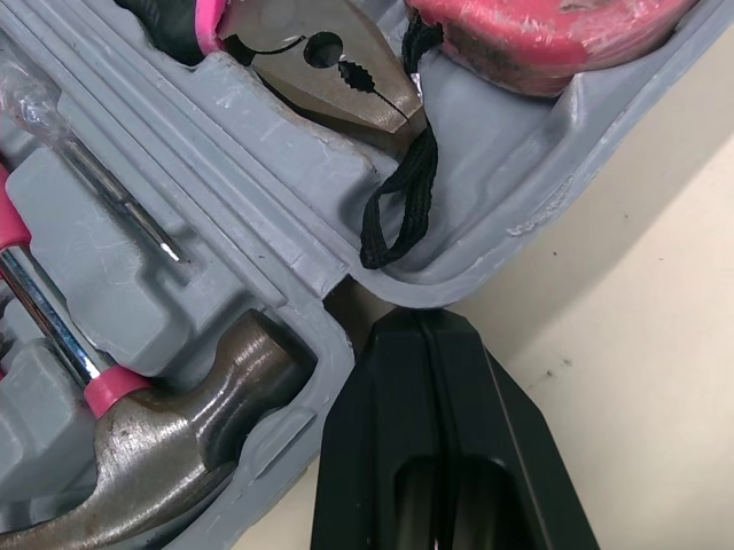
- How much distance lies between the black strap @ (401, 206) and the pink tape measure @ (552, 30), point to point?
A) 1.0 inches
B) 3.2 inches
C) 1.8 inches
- C)
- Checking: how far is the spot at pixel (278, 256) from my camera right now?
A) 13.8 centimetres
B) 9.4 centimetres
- B)
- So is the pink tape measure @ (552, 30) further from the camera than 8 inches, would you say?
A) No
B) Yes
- A)
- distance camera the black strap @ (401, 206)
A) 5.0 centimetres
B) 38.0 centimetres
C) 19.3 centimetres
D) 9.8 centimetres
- D)
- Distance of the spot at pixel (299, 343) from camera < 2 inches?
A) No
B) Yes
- A)
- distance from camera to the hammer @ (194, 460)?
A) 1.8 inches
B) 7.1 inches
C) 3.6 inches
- C)
